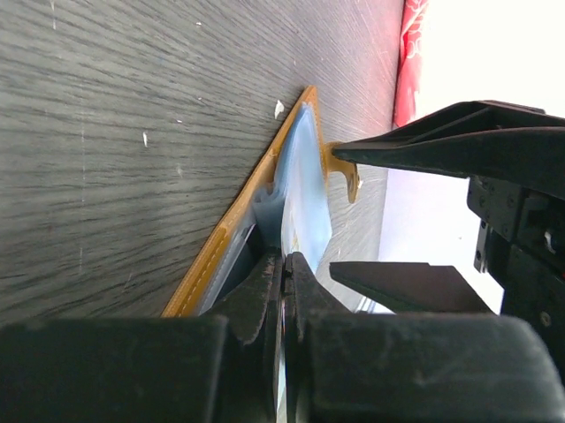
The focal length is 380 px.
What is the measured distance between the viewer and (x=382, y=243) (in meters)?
0.68

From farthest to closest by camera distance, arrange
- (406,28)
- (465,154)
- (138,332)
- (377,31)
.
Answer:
(406,28)
(377,31)
(465,154)
(138,332)

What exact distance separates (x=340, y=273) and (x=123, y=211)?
15.8 centimetres

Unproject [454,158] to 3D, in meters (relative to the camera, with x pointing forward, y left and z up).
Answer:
(0.158, -0.072, 0.022)

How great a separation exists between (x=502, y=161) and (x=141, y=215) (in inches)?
5.10

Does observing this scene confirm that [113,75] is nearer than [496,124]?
Yes

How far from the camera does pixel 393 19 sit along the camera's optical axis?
18.21 inches

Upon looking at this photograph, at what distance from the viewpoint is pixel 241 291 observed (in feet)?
0.33

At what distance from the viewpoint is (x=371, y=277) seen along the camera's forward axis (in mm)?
213

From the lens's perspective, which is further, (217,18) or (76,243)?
(217,18)

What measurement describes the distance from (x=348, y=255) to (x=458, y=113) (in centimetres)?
20.2

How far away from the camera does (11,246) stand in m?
0.06

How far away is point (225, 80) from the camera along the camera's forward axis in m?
0.12

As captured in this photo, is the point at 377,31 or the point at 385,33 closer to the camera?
the point at 377,31

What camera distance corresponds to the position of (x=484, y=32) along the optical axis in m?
0.60

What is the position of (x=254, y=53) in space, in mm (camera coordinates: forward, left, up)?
(133, 10, 55)

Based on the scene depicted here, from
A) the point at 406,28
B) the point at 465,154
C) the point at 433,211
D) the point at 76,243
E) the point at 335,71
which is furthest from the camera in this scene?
the point at 433,211

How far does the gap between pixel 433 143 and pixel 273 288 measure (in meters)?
0.10

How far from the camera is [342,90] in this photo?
26.2cm

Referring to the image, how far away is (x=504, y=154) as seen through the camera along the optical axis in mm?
142

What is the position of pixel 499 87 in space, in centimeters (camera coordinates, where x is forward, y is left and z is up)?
(59.8, -34.4, 19.6)

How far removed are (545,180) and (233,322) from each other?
0.12 m

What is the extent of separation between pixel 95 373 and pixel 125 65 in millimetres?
67
